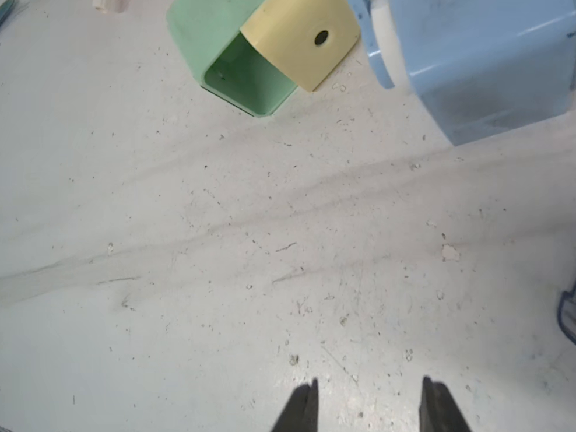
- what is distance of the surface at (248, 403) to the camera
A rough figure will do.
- 23 cm, roughly.
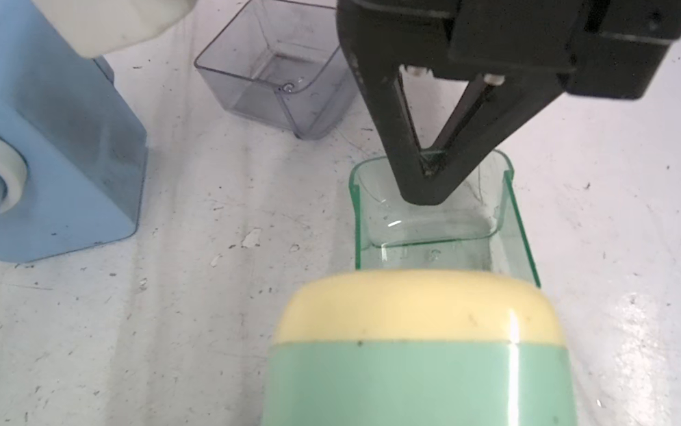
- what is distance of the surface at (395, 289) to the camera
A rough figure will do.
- 8 cm, roughly.
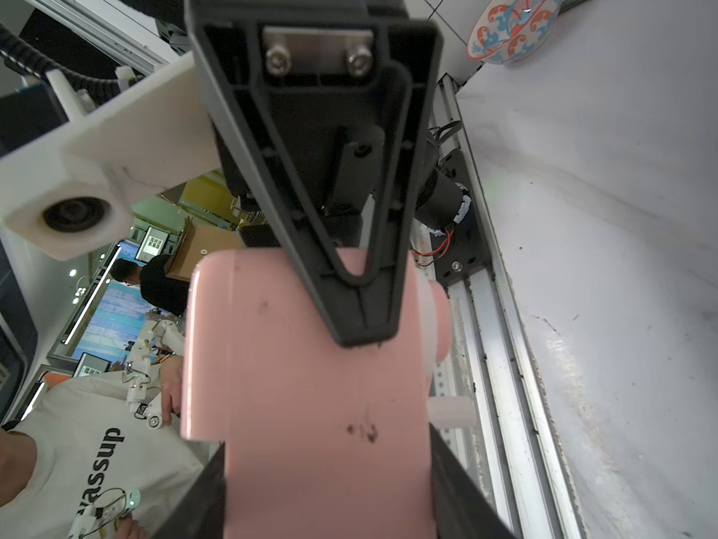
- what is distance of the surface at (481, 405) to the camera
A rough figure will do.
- 31 cm, roughly.
